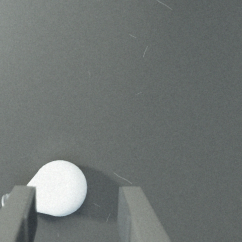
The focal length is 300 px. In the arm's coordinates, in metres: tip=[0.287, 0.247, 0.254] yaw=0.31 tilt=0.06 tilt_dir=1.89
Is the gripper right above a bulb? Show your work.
Bulb: at (58, 188)
Where the gripper would land: (78, 119)
Gap right in the image ≈ -0.018 m
Gap up in the image ≈ -0.056 m
Image right, in the arm's axes = (cos(yaw), sin(yaw)) = (cos(0.31), sin(0.31)) = (0.952, 0.305)
Image up, in the arm's axes = (-sin(yaw), cos(yaw)) = (-0.305, 0.952)
Move = gap right × image right + gap up × image up = -0.018 × (0.952, 0.305) + (-0.056) × (-0.305, 0.952) = (0.000, -0.059) m
Target = tip + move = (0.287, 0.247) + (0.000, -0.059) = (0.287, 0.188) m
Length of the move = √(0.000² + (-0.059)²) = 0.059 m
Lined up (within 0.02 m)? 0.059 ≥ 0.02, so no
